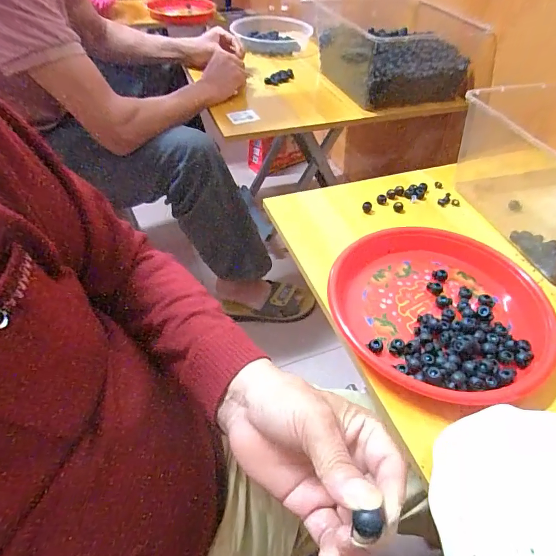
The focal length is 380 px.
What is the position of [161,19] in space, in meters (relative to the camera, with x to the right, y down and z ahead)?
(-0.369, -0.825, 1.284)

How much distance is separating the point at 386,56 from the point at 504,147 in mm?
360

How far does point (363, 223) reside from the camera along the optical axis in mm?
584

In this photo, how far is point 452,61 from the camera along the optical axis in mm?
837

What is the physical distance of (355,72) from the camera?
0.92m

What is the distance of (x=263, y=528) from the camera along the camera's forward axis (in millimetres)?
347

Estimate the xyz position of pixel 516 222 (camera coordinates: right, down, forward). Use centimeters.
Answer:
(38.5, -8.9, 59.7)

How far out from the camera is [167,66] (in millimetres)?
990

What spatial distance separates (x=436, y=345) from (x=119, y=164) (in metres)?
0.62

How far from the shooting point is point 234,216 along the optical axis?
2.629 ft

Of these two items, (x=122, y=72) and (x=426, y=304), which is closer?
(x=426, y=304)

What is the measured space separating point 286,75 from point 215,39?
0.613ft

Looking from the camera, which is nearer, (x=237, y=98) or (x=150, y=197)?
(x=150, y=197)

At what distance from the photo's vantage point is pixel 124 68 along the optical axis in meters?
0.95

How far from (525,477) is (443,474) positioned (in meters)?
0.08

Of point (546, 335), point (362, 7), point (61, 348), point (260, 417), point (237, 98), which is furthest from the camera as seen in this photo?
point (362, 7)

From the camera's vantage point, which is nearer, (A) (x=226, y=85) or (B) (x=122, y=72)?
(A) (x=226, y=85)

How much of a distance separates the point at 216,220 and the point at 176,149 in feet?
0.51

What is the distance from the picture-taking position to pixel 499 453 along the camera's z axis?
32.2cm

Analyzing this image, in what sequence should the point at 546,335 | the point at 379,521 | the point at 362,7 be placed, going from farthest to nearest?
1. the point at 362,7
2. the point at 546,335
3. the point at 379,521

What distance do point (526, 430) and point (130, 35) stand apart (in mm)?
1121

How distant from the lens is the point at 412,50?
87.9 cm

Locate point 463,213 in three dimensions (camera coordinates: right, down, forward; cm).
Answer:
(29.7, -10.3, 59.6)
